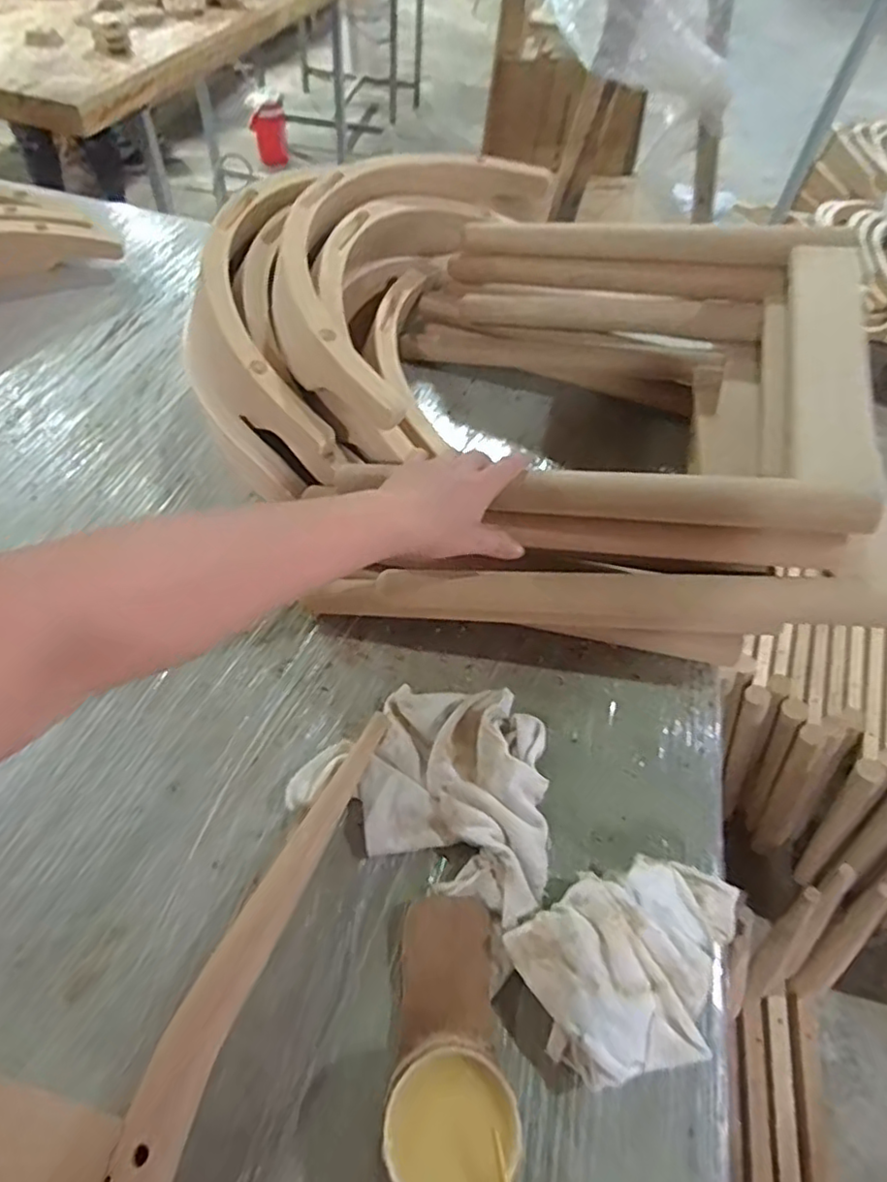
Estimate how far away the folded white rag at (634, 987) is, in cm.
44.7
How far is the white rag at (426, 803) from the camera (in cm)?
51.7
